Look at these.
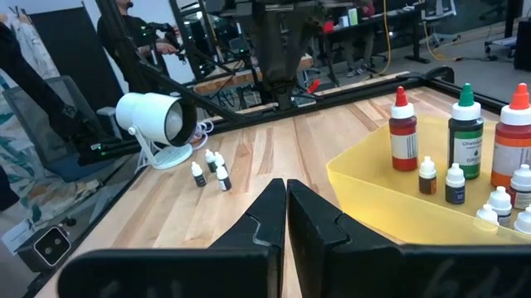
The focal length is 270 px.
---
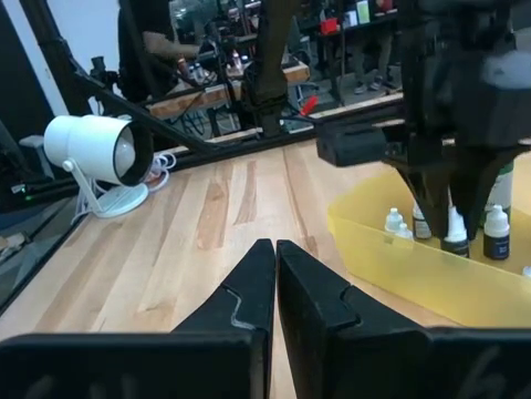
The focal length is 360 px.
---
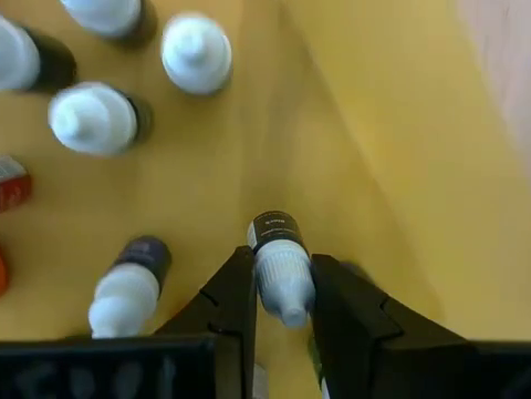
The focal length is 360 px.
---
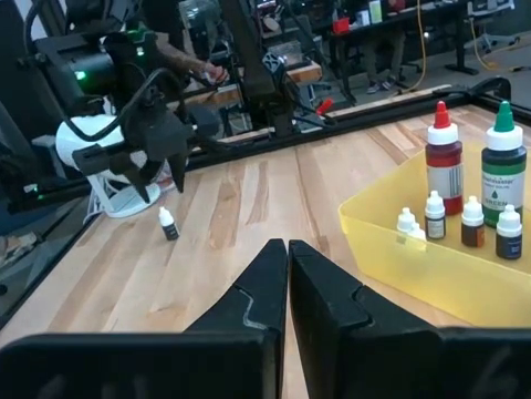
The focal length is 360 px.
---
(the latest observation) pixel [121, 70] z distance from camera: 39 centimetres
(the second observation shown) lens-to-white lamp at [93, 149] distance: 54 centimetres
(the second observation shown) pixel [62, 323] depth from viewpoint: 37 centimetres
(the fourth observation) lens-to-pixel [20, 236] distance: 254 centimetres
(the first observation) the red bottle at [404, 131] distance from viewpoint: 36 centimetres
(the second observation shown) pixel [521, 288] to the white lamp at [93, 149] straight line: 54 centimetres
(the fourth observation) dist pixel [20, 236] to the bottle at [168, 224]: 263 centimetres
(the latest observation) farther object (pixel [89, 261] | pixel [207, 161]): pixel [207, 161]
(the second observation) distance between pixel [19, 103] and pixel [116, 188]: 264 centimetres
